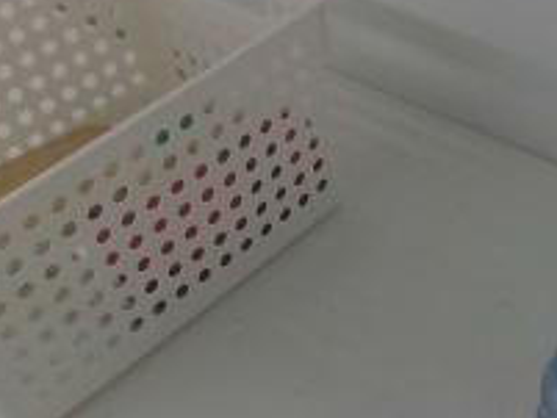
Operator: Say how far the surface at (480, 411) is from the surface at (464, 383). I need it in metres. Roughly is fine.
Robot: 0.02
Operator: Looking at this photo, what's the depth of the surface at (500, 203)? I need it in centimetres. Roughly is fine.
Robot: 73
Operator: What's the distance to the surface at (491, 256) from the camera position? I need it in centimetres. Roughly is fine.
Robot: 70
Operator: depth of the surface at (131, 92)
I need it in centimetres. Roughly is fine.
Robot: 83
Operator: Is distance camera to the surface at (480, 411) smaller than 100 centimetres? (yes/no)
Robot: Yes
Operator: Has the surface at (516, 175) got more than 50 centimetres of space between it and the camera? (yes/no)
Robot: Yes
